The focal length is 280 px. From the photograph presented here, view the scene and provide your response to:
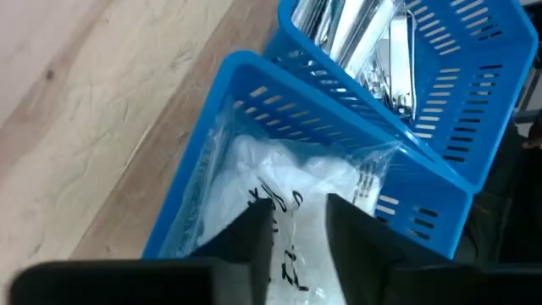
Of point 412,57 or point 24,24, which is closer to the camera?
point 24,24

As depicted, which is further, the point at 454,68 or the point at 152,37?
the point at 454,68

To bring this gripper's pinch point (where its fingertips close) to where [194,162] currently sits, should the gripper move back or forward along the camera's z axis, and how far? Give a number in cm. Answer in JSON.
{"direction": "back", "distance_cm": 2.1}

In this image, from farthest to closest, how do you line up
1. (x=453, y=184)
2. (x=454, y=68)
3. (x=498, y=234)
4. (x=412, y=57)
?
1. (x=498, y=234)
2. (x=454, y=68)
3. (x=412, y=57)
4. (x=453, y=184)

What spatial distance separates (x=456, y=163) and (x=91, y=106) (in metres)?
0.200

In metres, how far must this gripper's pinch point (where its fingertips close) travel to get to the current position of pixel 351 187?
0.026

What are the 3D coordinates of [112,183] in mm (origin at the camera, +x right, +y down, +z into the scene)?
(-74, 13, 125)

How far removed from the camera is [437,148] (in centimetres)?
18.1

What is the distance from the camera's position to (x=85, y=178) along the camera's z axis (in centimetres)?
12.0

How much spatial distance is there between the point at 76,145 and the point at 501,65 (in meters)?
0.247

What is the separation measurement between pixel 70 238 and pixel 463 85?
0.248m

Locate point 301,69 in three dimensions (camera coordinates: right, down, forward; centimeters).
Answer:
(1.1, -3.4, 11.1)

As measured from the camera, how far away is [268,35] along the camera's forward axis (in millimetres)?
154

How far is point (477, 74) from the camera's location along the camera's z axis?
18.6 cm

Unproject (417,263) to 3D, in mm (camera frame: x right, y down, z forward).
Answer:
(30, 22, 56)

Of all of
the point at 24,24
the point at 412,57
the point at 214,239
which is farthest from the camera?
the point at 412,57

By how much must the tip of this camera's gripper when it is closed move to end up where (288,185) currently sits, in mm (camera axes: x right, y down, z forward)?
(-4, -7, 0)

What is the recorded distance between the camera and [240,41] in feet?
0.483

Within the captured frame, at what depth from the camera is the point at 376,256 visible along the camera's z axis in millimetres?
64

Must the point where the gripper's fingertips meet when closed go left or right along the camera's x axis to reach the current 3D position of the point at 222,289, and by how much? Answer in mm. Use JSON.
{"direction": "left", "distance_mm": 17}

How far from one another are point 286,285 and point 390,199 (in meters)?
0.105

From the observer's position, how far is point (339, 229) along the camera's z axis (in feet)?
0.288

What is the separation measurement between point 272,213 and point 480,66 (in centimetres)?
18.8

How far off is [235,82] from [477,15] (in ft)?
0.556

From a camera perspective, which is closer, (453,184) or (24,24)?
(24,24)

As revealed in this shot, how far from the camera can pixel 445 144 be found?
17.9cm

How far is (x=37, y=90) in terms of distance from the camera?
11.0cm
